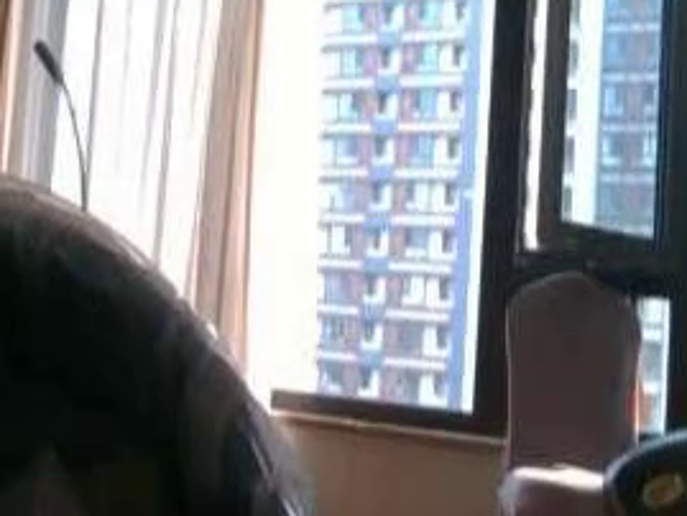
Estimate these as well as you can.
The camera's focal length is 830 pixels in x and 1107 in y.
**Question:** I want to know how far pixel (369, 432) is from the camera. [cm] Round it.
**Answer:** 281

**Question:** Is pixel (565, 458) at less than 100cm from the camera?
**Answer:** no

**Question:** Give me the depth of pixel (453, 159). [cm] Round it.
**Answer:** 305

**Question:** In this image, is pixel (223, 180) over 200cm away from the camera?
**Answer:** yes

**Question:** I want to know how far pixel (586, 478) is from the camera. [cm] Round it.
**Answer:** 226

